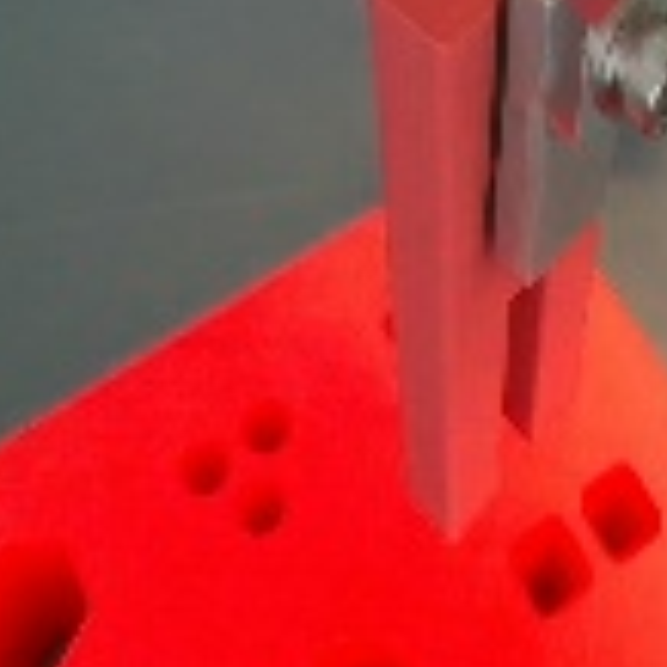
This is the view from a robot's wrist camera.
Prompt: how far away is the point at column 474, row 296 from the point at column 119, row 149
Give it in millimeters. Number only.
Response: 302

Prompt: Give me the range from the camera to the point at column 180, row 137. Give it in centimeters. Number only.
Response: 41.9

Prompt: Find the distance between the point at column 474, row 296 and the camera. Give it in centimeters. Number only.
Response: 14.3

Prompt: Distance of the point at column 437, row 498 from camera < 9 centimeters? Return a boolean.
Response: false

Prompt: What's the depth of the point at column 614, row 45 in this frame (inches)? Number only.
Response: 4.2

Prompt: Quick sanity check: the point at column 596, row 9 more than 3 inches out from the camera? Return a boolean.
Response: true

